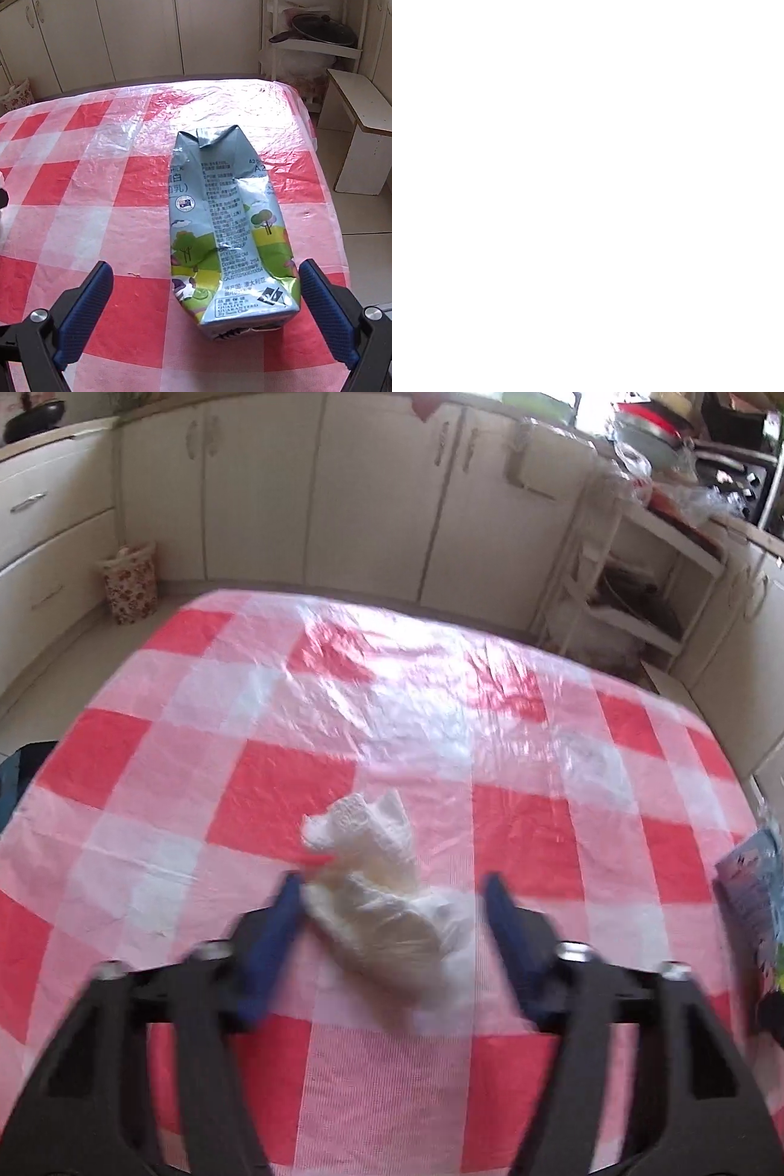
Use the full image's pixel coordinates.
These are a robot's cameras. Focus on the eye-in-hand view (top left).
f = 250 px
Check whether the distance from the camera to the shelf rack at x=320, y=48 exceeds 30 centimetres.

Yes

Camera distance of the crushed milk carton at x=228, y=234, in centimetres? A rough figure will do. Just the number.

13

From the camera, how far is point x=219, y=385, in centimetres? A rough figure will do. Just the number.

10

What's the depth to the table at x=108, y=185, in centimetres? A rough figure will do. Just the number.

21

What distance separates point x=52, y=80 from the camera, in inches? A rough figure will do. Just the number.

46

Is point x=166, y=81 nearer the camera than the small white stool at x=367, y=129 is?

No

